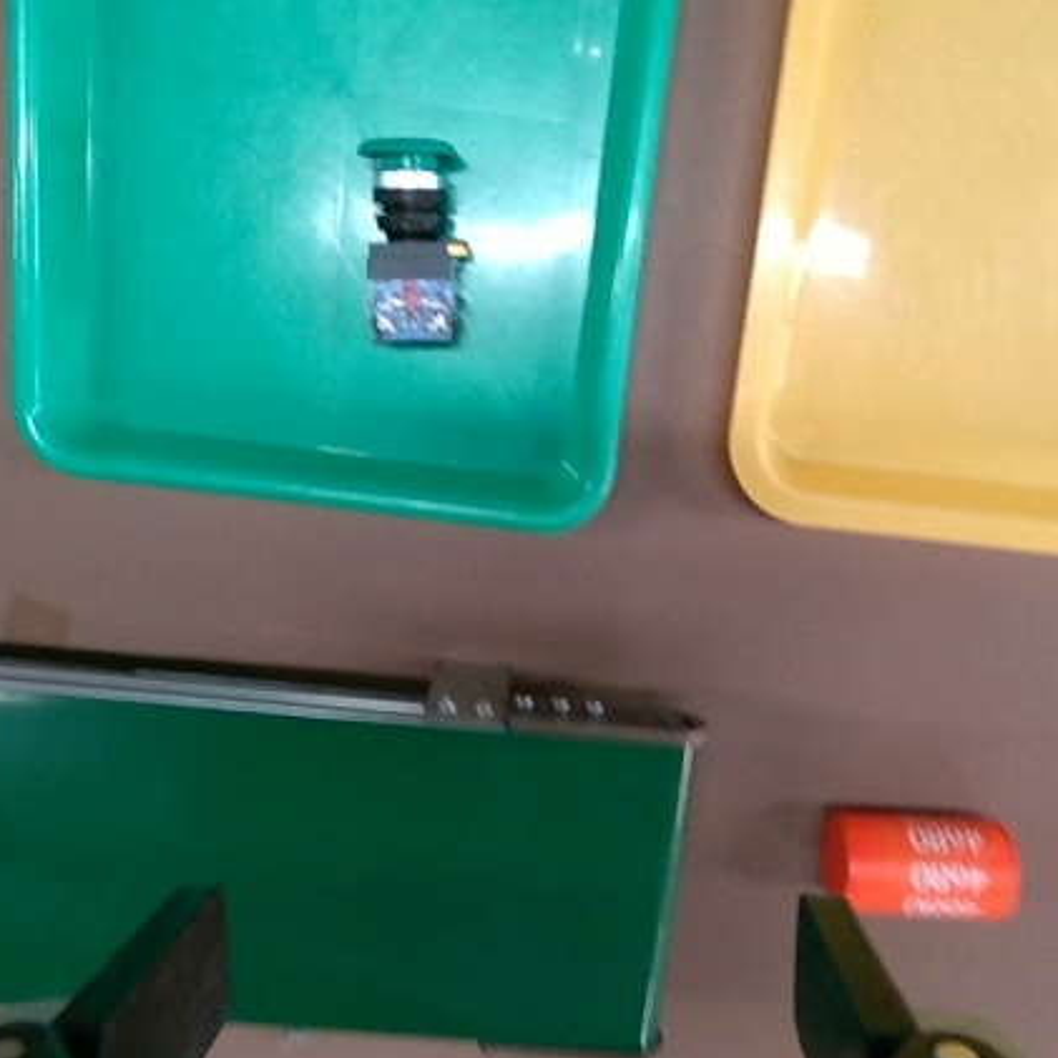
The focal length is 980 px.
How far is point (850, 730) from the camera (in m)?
0.468
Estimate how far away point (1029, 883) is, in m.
0.490
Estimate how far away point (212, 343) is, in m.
0.419
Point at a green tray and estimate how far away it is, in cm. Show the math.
Location: (202, 96)
Endpoints: (13, 243), (642, 243)
Apparent size = 642 − 13 = 629 px
Real size ≈ 25.2 cm
Distance = focal length × real size / apparent size = 980 × 25.2 / 629 = 39.3 cm
